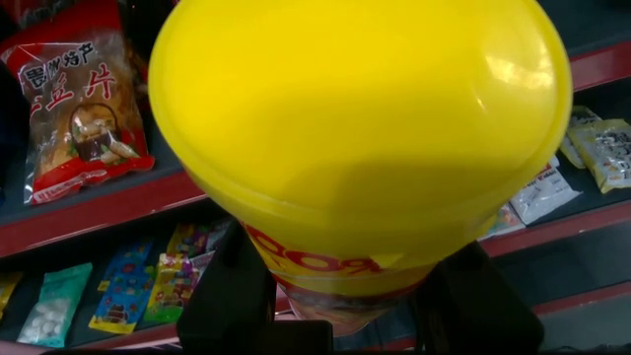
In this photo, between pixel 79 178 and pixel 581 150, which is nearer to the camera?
pixel 79 178

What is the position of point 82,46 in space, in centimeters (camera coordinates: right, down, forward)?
(-30.5, -17.5, 41.2)

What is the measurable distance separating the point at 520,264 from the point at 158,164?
103.6 cm

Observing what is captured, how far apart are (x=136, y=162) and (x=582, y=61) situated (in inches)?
20.09

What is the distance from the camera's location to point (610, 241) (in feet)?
3.138

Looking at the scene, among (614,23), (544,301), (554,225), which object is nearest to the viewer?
(614,23)

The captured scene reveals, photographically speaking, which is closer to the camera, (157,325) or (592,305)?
(157,325)

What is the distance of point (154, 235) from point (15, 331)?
0.383 meters

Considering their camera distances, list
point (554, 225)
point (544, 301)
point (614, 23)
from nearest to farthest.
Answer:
1. point (614, 23)
2. point (554, 225)
3. point (544, 301)

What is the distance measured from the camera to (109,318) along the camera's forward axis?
0.737 metres

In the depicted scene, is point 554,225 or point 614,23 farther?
point 554,225

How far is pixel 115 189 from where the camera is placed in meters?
0.380

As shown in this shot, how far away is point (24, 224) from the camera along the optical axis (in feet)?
1.300

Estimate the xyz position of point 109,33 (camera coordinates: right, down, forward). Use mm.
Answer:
(-279, -200, 428)

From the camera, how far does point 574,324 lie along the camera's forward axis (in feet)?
2.964

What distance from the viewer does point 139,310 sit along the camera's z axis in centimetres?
73.0

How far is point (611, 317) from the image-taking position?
0.901 metres

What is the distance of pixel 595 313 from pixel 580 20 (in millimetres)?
915

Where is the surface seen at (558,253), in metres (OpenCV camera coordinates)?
(0.733, 0.221, 0.966)

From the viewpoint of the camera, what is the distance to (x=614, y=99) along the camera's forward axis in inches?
30.90

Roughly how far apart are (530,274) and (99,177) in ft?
3.616

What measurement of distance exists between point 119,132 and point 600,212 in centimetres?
87.6

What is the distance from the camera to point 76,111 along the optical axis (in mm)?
389
